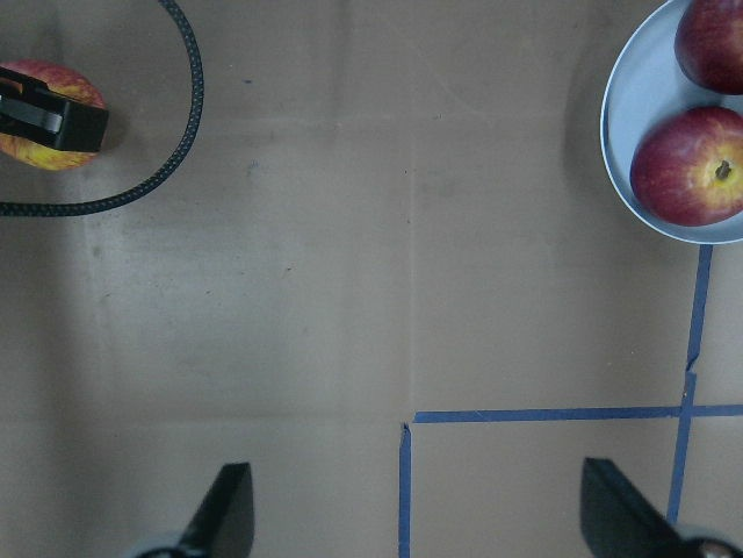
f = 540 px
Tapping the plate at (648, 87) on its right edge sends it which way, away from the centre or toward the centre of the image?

toward the centre

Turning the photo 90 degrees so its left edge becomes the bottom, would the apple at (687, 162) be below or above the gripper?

above

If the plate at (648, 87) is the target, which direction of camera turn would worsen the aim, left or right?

left

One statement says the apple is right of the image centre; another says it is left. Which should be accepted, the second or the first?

the first

